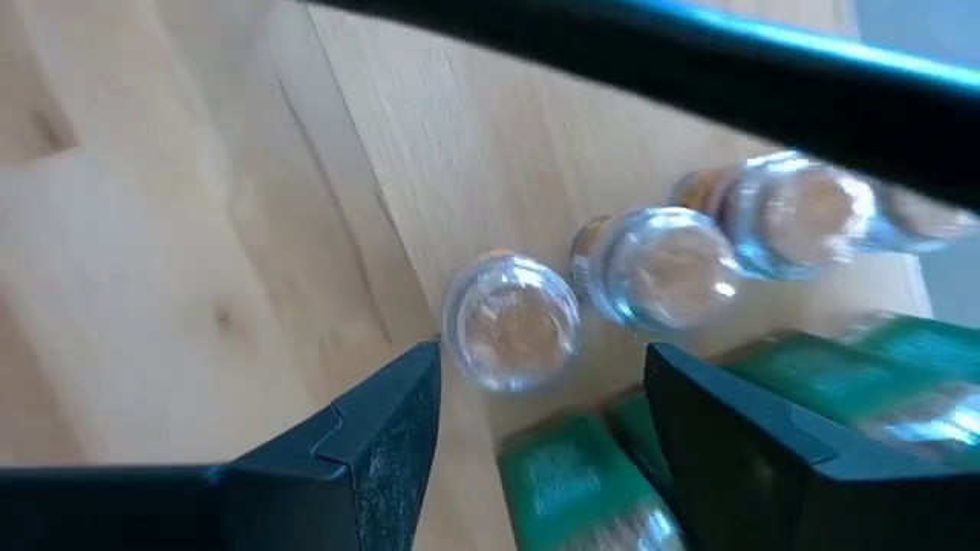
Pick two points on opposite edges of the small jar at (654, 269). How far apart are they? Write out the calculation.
Actual size ≈ 3.6 cm
Opposite edges: (646, 208), (663, 331)
Apparent size = √((663 - 646)² + (331 - 208)²) = 124 px
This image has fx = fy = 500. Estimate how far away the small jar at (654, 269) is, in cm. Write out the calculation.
Depth = focal length · actual size / apparent size = 500 · 3.6 / 124 = 14.5 cm
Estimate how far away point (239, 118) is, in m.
0.216
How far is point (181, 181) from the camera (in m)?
0.215
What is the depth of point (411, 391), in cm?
8.0
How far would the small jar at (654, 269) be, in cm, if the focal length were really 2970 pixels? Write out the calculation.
Depth = focal length · actual size / apparent size = 2970 · 3.6 / 124 = 86.2 cm
